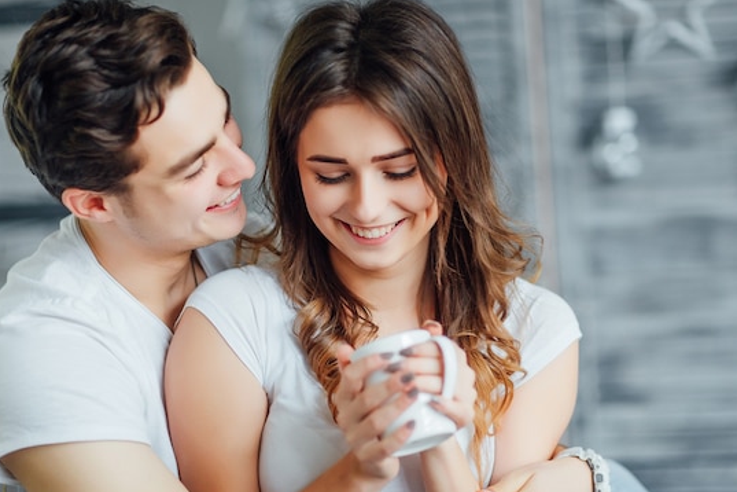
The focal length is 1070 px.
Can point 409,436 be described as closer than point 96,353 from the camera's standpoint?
Yes

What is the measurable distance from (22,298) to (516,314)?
73 centimetres

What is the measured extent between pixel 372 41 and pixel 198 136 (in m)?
0.28

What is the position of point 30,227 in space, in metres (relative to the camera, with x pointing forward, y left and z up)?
(3.19, 1.01, 0.06)

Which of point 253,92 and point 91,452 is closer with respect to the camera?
point 91,452

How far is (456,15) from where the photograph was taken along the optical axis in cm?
292

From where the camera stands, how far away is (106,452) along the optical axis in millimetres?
1371

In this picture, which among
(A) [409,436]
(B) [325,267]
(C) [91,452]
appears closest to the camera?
(A) [409,436]

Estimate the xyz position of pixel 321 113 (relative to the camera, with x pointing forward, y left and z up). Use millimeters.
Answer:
(1419, 62, 177)

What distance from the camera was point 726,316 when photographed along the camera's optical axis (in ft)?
9.65

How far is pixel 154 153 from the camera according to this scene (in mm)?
1474

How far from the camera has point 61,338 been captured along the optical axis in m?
1.43

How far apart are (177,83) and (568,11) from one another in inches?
66.0

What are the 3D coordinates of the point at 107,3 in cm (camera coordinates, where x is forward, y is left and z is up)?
(149, 37, 34)

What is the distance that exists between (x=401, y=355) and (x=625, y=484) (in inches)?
27.4

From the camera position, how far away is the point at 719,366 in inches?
117

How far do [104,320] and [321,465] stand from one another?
365 millimetres

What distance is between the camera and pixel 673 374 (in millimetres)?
2986

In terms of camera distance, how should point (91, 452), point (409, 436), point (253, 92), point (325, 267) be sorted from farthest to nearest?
point (253, 92)
point (325, 267)
point (91, 452)
point (409, 436)

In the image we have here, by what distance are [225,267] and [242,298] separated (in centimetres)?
23

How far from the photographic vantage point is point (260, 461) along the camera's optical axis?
1.50 m

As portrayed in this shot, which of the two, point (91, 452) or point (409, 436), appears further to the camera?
point (91, 452)

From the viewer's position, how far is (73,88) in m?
1.40
